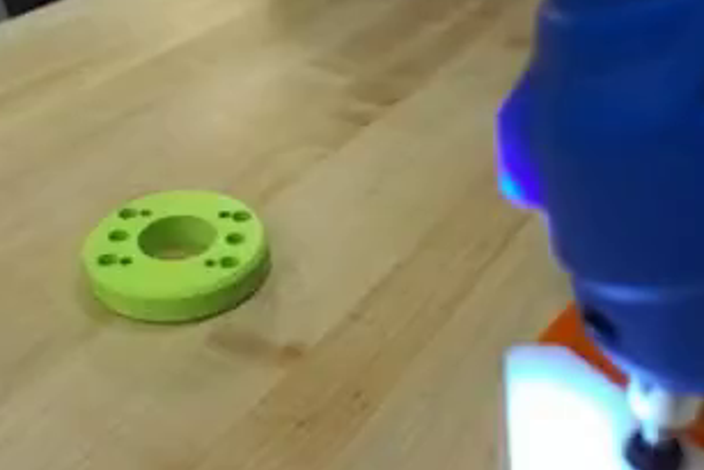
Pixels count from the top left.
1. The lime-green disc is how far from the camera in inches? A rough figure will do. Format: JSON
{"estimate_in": 17}
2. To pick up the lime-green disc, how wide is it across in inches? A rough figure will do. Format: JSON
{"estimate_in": 3}
